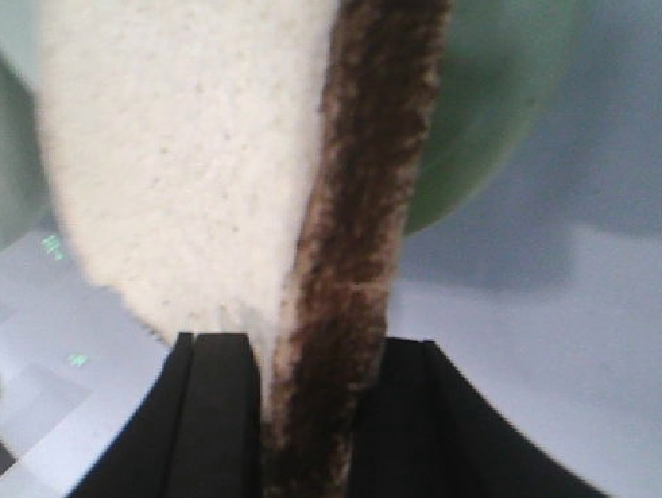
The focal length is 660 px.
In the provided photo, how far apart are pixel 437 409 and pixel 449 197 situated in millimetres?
74

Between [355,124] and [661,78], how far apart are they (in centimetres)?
7.0

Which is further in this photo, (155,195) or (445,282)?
(445,282)

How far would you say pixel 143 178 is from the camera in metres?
0.139

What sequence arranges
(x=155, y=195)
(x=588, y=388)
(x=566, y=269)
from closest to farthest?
(x=155, y=195)
(x=566, y=269)
(x=588, y=388)

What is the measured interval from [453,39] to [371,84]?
0.201 feet

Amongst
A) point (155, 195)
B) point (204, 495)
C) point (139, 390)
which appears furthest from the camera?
point (139, 390)

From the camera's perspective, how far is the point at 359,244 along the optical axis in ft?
0.283

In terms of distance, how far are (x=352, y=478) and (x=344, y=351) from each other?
0.059 ft

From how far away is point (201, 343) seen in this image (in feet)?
0.352

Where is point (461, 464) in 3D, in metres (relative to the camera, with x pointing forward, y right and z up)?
(0.081, 0.016, -0.026)

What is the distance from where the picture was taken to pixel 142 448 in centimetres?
8.3

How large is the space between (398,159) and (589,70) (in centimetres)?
6.2

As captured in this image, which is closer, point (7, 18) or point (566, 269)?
point (566, 269)

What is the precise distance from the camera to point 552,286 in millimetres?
164

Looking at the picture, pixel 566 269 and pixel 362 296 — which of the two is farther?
pixel 566 269

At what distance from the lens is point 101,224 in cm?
15.9

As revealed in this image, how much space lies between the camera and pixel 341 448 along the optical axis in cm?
9.6

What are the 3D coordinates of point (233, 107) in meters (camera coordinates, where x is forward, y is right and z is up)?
(0.107, -0.016, 0.023)

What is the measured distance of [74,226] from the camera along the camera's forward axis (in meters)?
0.169

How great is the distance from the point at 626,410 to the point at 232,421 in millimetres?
127

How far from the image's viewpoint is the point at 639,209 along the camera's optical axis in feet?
0.452

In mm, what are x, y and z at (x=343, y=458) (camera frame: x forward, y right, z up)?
(97, 2, -30)
